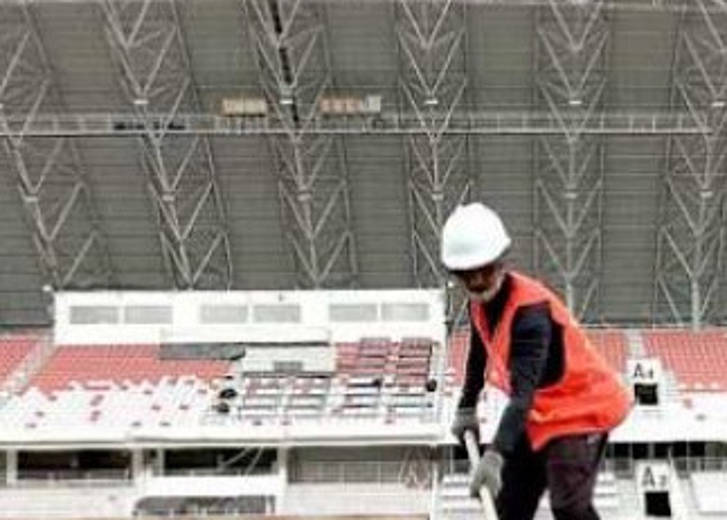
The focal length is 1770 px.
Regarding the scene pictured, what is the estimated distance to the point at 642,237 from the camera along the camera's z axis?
1888 inches

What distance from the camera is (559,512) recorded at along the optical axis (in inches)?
410

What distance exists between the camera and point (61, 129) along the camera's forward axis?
44.3m

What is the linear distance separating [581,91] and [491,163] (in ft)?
12.8

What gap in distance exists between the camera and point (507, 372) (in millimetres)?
9792

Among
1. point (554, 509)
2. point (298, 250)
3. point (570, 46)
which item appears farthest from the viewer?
point (298, 250)

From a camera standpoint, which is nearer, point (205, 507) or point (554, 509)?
point (554, 509)

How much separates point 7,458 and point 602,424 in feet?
131

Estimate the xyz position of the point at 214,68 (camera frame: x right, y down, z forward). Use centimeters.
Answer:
(-362, -466, 4347)

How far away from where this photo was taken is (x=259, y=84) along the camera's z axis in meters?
43.7

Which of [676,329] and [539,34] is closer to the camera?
[539,34]

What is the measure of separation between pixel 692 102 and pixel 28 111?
16474 millimetres

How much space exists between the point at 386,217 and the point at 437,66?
5.71 m

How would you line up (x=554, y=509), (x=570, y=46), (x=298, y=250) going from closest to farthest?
(x=554, y=509) < (x=570, y=46) < (x=298, y=250)

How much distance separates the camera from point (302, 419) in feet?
155

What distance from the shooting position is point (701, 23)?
139 ft

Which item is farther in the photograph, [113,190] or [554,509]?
[113,190]

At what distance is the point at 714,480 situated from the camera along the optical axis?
152 feet

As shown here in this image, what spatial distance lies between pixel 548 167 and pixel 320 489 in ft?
34.4

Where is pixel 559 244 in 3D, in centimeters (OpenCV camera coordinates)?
(529, -42, 4789)

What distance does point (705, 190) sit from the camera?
44763 millimetres

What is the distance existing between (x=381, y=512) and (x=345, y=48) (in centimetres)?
1179

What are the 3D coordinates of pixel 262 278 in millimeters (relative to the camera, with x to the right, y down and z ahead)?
(-2827, 505, 49500)
